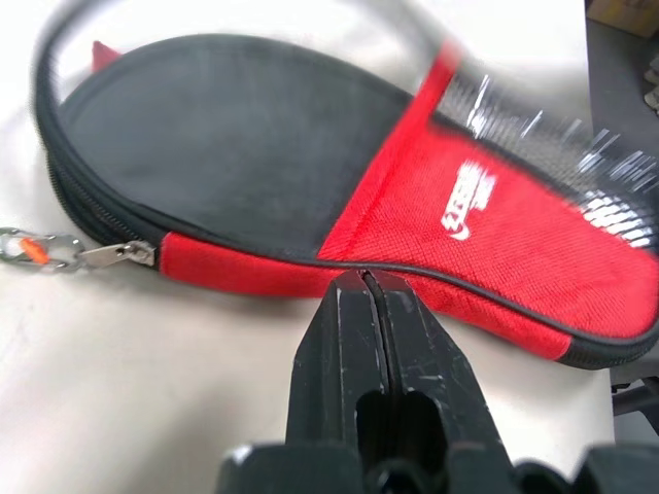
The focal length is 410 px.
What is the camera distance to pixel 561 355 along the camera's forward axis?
139mm

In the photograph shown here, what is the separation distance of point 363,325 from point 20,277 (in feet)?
0.411

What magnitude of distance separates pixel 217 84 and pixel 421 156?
0.310 feet

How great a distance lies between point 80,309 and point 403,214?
11.2cm

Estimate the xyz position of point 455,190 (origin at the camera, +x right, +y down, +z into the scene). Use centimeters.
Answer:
(4.7, -2.1, 15.3)

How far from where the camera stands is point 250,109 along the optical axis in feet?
0.566

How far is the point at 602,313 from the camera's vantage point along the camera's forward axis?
14.2cm

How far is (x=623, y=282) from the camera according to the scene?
0.152 metres

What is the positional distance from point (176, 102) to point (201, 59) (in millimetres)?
32

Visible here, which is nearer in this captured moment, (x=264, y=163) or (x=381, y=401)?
(x=381, y=401)

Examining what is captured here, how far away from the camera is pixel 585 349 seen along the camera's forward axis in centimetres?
13.6

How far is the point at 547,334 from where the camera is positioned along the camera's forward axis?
134 millimetres

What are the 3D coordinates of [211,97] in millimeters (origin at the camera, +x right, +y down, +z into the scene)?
(-51, -65, 175)

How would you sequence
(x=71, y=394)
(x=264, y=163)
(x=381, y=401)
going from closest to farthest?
(x=381, y=401)
(x=71, y=394)
(x=264, y=163)

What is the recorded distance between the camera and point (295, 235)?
14.0 centimetres

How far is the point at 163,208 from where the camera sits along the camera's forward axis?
0.439ft

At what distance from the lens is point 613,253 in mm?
159

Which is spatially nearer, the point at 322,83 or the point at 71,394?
the point at 71,394

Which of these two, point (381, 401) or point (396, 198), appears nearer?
point (381, 401)

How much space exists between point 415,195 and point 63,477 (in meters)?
0.137

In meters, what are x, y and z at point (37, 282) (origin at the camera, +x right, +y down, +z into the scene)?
(-0.097, 0.012, 0.134)

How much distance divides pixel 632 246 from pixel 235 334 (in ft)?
0.521

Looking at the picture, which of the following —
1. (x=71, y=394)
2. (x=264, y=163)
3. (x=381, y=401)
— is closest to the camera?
(x=381, y=401)
